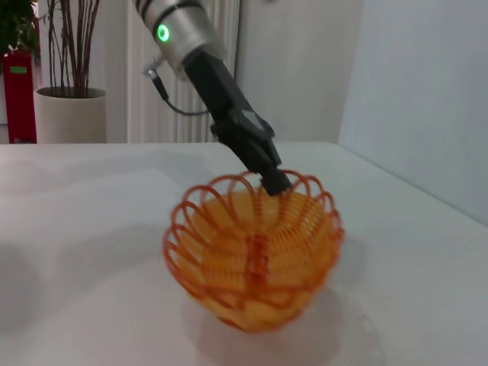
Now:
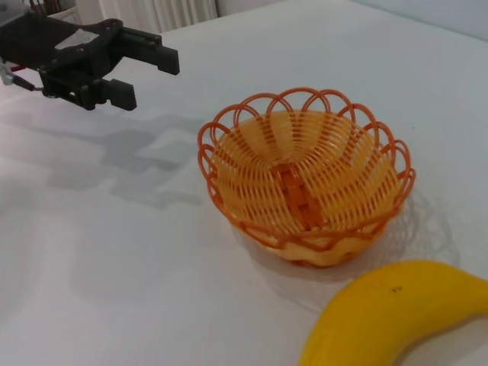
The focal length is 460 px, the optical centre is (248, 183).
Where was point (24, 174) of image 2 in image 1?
[37, 239]
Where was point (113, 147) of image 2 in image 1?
[126, 232]
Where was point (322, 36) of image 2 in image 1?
[331, 179]
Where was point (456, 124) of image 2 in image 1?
[445, 285]
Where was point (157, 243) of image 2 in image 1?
[155, 333]
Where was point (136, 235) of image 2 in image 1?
[135, 321]
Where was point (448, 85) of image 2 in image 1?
[440, 249]
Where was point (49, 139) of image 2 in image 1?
[67, 211]
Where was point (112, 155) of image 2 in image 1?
[125, 239]
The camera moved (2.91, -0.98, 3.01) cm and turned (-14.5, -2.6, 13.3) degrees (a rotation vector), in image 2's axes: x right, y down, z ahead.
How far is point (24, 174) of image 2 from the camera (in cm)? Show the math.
In image 1: (37, 239)
Lens distortion: small
With the camera's turn undone = (37, 239) rotated by (14.5, 2.6, -13.3) degrees = (68, 167)
Disparity in x = 68 - 24 = 44 px
Pixels from centre = 68 - 248 = -180 px
Depth = (focal length · move right - pixels from centre · move ahead) / disparity = (460 · 2.91 - (-180) · 3.01) / 44 = (1338.6 - (-541.8)) / 44 = 1880.4 / 44 = 42.7 cm
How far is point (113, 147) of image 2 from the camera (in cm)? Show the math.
In image 1: (126, 232)
Lens distortion: small
With the camera's turn undone = (126, 232) rotated by (14.5, 2.6, -13.3) degrees = (149, 140)
Disparity in x = 149 - 113 = 36 px
Pixels from centre = 149 - 248 = -99 px
Depth = (focal length · move right - pixels from centre · move ahead) / disparity = (460 · 2.91 - (-99) · 3.01) / 36 = (1338.6 - (-297.99)) / 36 = 1636.59 / 36 = 45.5 cm
